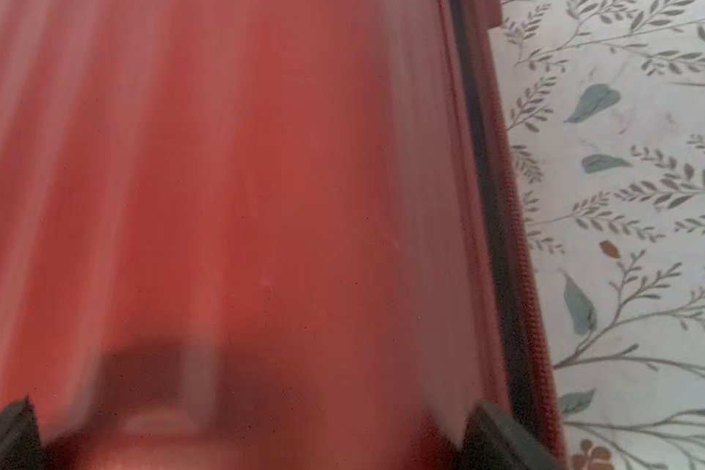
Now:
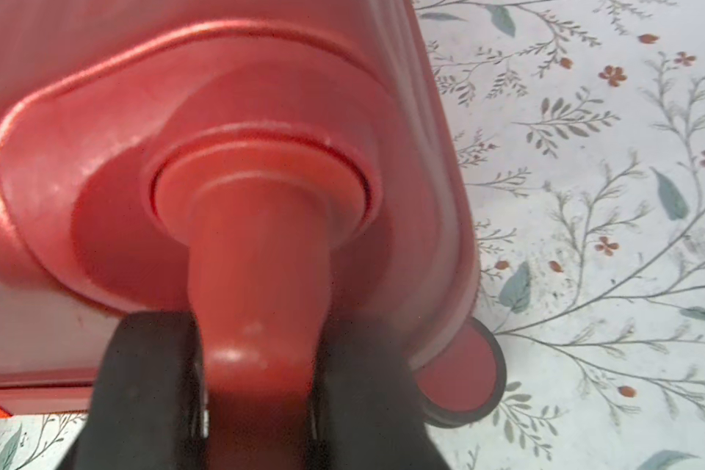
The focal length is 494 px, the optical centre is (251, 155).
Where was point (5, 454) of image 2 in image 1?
out of view
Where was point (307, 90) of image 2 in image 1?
moved
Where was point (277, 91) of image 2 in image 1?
moved
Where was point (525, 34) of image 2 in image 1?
out of view
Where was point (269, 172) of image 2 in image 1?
moved
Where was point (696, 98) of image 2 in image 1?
out of view
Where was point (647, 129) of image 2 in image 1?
out of view
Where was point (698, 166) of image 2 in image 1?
out of view
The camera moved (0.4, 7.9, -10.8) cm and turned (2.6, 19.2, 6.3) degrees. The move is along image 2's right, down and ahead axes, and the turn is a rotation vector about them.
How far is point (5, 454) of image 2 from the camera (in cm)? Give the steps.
In image 1: out of view, so can't triangulate
Depth by eye ≈ 37.8 cm
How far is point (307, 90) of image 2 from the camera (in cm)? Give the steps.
In image 1: it moved, so can't triangulate
Depth by eye ≈ 9.0 cm
